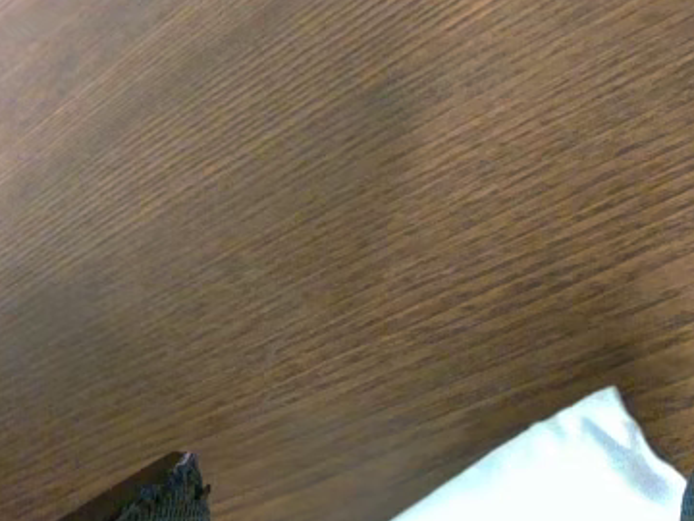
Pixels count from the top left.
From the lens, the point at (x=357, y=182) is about sixteen centimetres away.
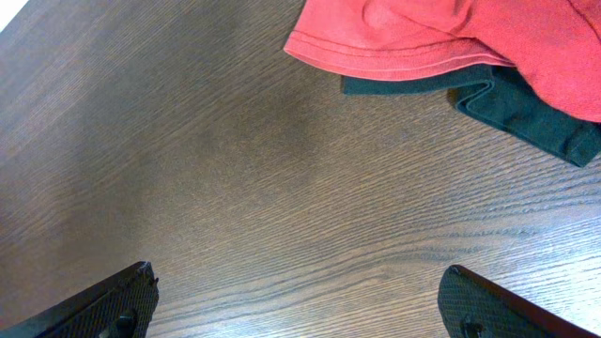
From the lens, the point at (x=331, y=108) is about twenty-three centimetres away.
